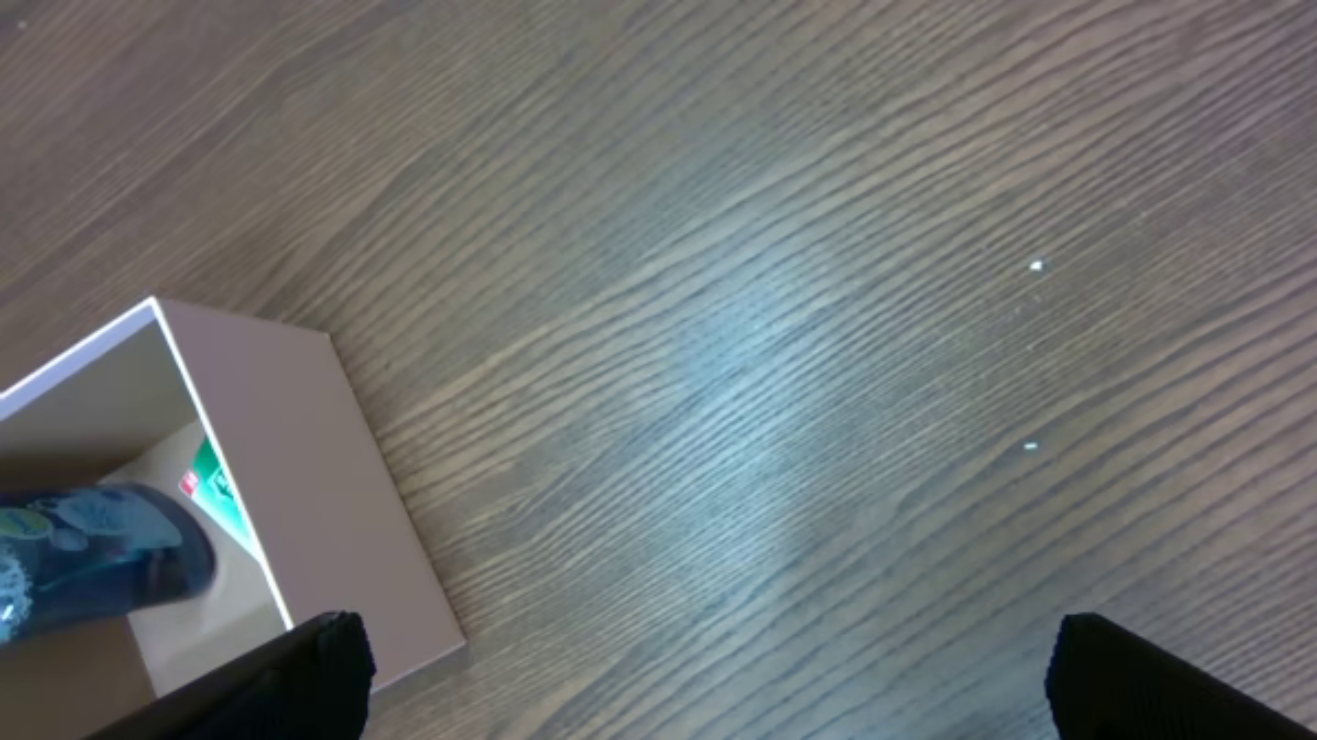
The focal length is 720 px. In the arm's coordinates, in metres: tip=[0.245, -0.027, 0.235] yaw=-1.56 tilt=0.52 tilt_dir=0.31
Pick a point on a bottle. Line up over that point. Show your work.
Bottle: pixel (104, 547)
Where the gripper would land: (787, 504)
Gap right in the image ≈ -0.325 m
Gap up in the image ≈ -0.024 m
Image right, in the arm's axes = (cos(yaw), sin(yaw)) = (cos(-1.56), sin(-1.56)) = (0.011, -1.000)
Image up, in the arm's axes = (-sin(yaw), cos(yaw)) = (1.000, 0.011)
Move = gap right × image right + gap up × image up = -0.325 × (0.011, -1.000) + (-0.024) × (1.000, 0.011) = (-0.028, 0.325) m
Target = tip + move = (0.245, -0.027) + (-0.028, 0.325) = (0.217, 0.298) m
Length of the move = √((-0.028)² + 0.325²) = 0.326 m
Lined up to begin with (within 0.02 m)? 0.326 ≥ 0.02, so no
